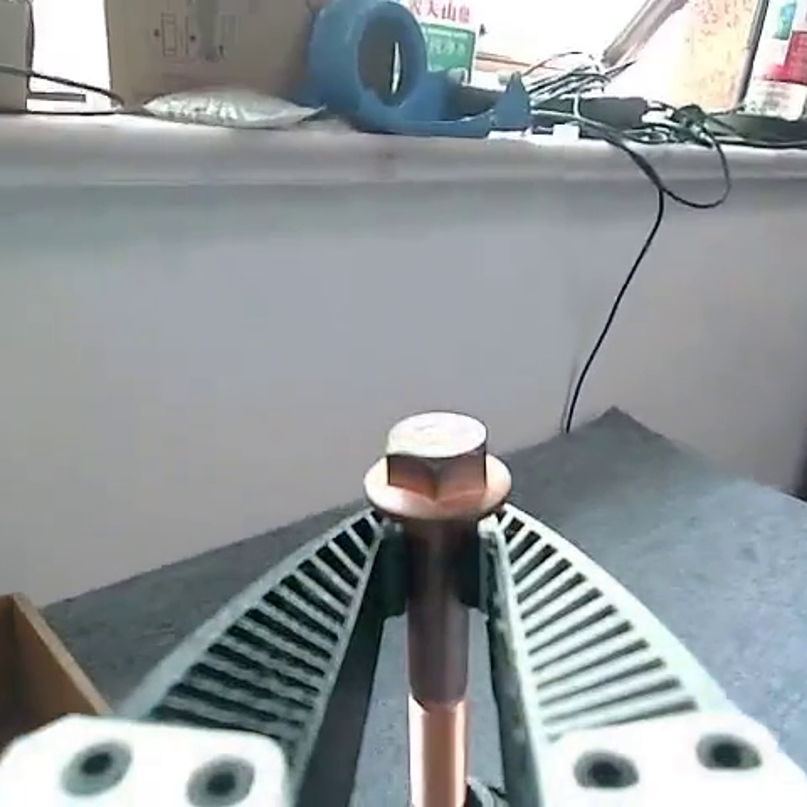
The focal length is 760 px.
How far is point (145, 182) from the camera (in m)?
0.388
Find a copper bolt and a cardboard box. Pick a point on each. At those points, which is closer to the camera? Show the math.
Copper bolt: pixel (436, 483), depth ≈ 11.3 cm
Cardboard box: pixel (172, 46), depth ≈ 43.0 cm
Compare the depths: 11.3 < 43.0
Answer: copper bolt
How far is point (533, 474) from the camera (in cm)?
62.4
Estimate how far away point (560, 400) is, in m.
0.704
